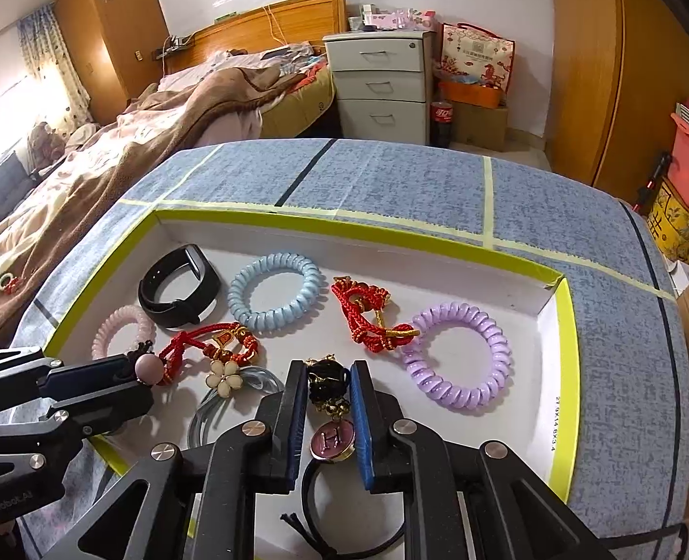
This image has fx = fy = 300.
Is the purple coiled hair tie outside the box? No, it's inside.
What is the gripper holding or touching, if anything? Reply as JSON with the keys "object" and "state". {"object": "black and gold ornament with a round pink charm", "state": "between the jaws"}
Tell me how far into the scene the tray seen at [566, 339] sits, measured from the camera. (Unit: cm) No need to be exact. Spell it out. Ten centimetres
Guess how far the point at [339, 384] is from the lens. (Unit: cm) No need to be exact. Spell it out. Twelve centimetres
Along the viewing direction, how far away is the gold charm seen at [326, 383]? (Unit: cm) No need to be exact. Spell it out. Twelve centimetres
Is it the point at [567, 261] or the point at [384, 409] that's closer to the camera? The point at [384, 409]
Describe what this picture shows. A robot gripper reaches into a shallow white box with a yellow-green rim, holding coiled hair ties, red braided bracelets and a black wristband, on a blue-grey cloth-covered table in a bedroom.
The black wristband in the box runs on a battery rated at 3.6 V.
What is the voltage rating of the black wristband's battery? 3.6 V
